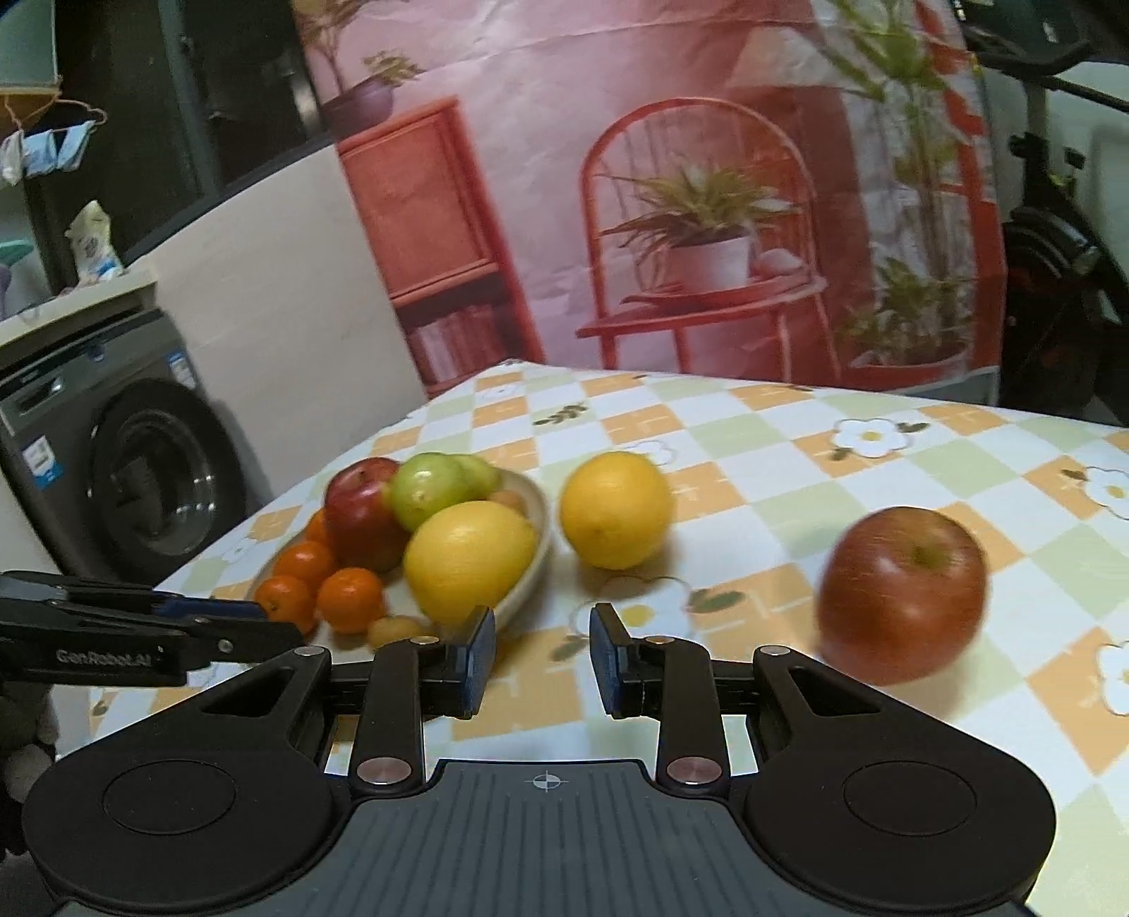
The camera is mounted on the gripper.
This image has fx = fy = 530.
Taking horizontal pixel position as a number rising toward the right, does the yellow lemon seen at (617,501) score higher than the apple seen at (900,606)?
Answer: no
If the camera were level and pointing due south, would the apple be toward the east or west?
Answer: west
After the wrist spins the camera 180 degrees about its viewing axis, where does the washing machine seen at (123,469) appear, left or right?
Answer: right
